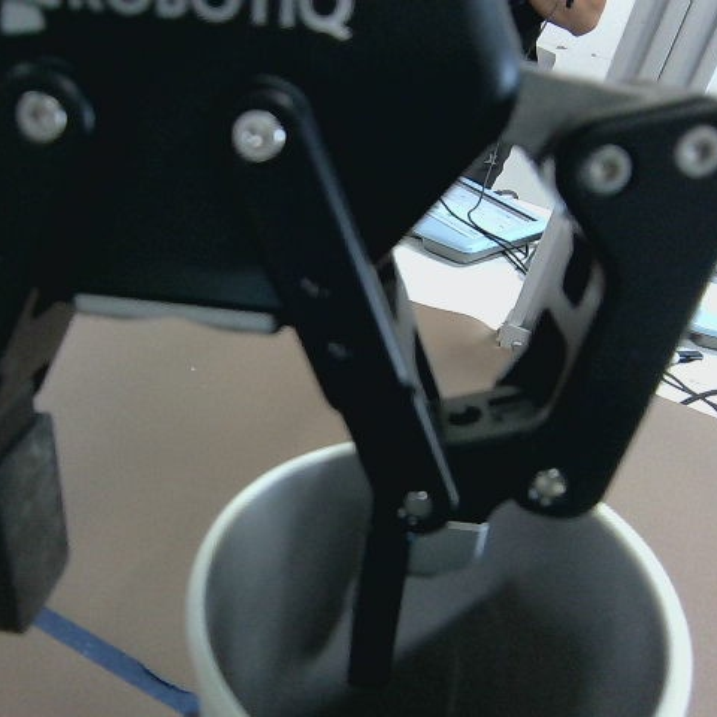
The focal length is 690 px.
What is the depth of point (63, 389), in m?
0.433
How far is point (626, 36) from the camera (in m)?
0.432
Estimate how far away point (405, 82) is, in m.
0.083
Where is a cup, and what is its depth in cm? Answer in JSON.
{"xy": [562, 623], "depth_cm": 14.2}
